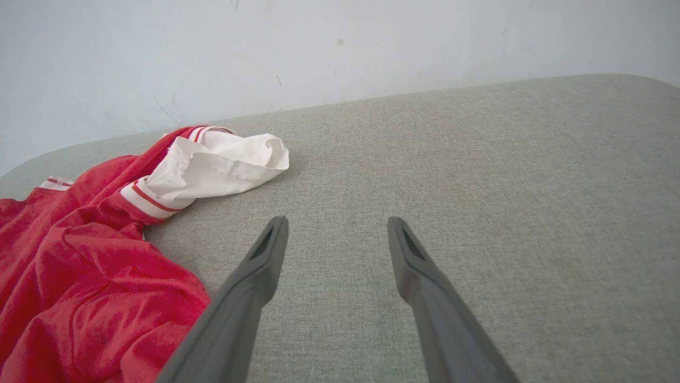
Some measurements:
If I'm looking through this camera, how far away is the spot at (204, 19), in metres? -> 0.422 metres
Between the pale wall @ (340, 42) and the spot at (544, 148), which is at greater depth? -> the pale wall @ (340, 42)
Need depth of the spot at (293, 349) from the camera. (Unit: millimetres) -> 142 millimetres
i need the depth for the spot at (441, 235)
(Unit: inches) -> 6.8 inches
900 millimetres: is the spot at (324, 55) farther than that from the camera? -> no
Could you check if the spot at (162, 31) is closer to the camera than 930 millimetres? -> yes
